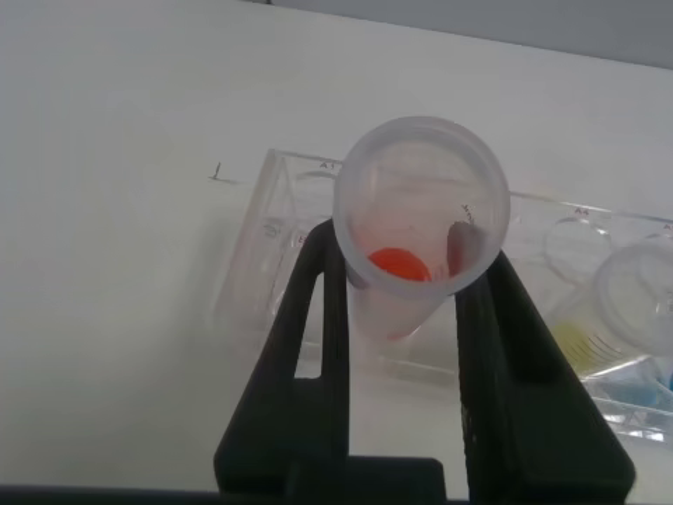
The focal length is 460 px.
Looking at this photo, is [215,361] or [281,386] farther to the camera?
[215,361]

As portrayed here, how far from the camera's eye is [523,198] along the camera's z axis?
0.273 metres

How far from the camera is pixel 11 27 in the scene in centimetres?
35.3

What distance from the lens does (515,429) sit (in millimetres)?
71

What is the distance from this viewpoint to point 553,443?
6.8cm

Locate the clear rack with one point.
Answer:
(658, 420)

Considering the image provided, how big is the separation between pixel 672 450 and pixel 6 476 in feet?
1.049

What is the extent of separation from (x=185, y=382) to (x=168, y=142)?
156 millimetres

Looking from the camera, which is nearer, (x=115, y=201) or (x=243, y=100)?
(x=115, y=201)

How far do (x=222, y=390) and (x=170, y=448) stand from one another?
0.114 ft

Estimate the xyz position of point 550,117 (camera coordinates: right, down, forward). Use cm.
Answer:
(14.6, -9.2, 30.3)

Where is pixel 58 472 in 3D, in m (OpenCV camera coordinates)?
(-0.131, 0.104, 0.220)

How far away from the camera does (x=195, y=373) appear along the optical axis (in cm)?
23.7

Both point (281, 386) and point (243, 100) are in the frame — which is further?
point (243, 100)

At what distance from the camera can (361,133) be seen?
0.986ft

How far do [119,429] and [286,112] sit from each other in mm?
212

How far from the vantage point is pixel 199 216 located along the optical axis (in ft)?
0.909

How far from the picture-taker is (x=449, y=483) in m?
0.208
